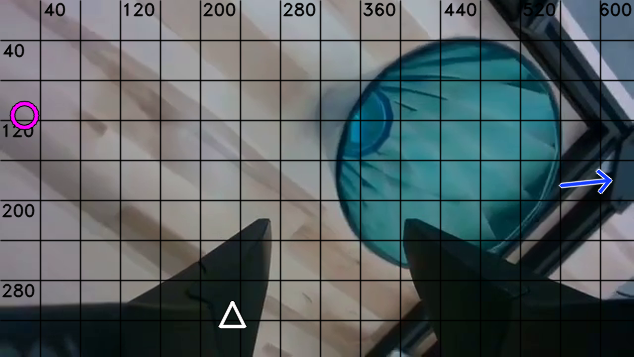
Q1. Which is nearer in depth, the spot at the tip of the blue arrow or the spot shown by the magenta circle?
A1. the spot shown by the magenta circle

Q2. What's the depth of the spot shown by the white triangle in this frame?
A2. 6.5 centimetres

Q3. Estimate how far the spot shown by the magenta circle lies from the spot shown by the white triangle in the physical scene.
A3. 27.6 centimetres

